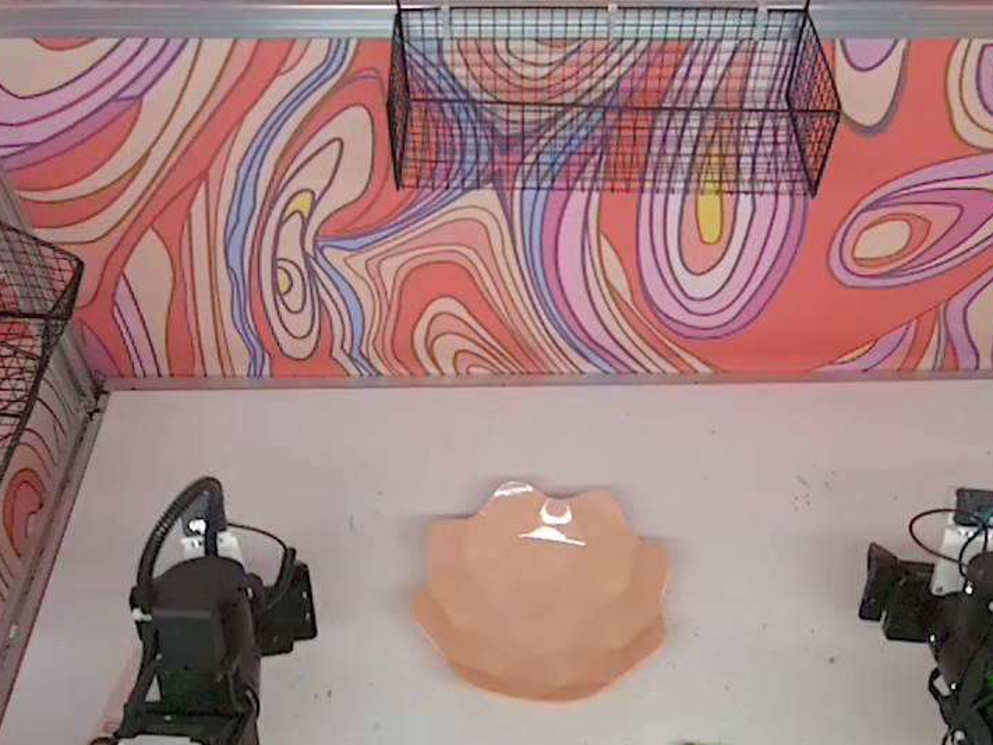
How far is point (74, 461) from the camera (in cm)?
121.6
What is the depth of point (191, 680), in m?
0.69
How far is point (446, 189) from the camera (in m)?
1.09
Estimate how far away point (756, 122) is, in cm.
104.0
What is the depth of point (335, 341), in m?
1.23
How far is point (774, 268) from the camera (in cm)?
117.5
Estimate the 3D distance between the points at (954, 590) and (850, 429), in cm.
38.3
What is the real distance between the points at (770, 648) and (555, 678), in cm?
22.2
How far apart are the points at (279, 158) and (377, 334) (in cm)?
24.6
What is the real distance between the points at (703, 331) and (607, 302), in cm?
12.5
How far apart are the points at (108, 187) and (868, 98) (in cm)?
78.0
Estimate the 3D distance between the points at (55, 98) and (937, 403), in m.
1.04
